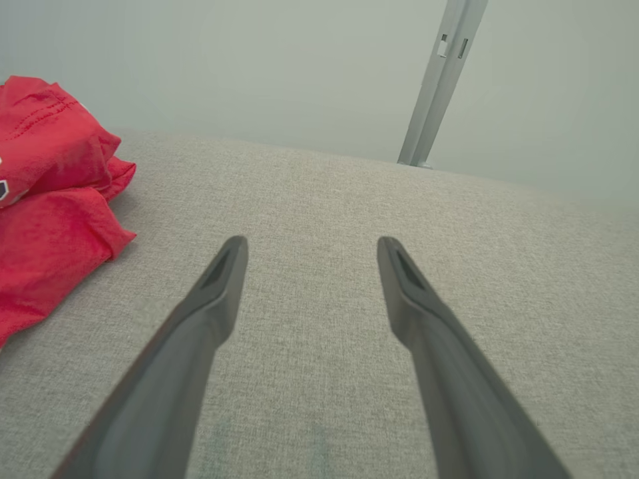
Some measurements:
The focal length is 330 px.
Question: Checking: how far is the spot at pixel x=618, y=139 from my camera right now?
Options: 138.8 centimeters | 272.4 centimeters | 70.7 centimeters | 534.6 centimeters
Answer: 70.7 centimeters

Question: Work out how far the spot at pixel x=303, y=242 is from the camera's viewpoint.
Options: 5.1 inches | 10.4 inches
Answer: 10.4 inches

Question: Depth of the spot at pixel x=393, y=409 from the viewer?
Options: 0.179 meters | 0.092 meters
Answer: 0.179 meters

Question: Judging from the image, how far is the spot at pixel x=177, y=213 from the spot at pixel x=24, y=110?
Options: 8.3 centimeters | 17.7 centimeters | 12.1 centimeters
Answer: 12.1 centimeters

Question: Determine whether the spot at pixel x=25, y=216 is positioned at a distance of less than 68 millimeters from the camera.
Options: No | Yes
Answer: No

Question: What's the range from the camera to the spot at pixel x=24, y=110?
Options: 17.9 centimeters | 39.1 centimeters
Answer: 17.9 centimeters

